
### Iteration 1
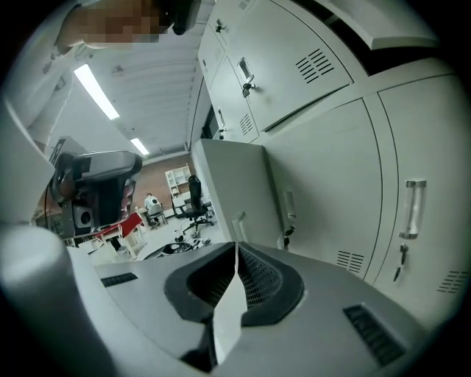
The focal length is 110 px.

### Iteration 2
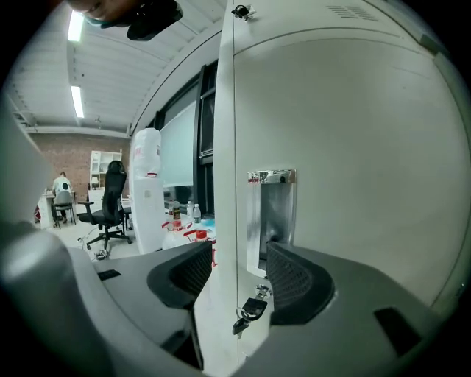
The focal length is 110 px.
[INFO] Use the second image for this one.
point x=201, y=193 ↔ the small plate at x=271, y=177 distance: 1.211 metres
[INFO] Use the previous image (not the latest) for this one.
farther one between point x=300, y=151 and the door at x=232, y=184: Point x=300, y=151
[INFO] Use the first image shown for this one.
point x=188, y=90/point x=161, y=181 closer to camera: Point x=188, y=90
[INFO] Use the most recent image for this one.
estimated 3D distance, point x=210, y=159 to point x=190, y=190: 0.680 metres
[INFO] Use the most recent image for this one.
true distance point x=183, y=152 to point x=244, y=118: 1.653 metres
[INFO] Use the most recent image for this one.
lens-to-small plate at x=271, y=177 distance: 0.090 metres
